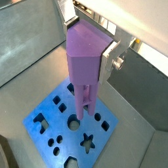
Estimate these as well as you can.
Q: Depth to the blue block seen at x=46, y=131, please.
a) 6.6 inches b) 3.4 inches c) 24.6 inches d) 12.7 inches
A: d)
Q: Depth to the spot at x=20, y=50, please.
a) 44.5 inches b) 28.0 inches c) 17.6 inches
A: c)
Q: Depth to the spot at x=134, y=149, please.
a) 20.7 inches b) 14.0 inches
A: b)
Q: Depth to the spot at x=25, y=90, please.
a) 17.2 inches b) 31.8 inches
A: a)
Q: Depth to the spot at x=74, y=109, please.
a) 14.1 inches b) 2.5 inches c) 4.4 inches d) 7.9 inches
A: a)
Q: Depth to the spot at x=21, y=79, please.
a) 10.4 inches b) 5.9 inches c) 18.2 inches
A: c)
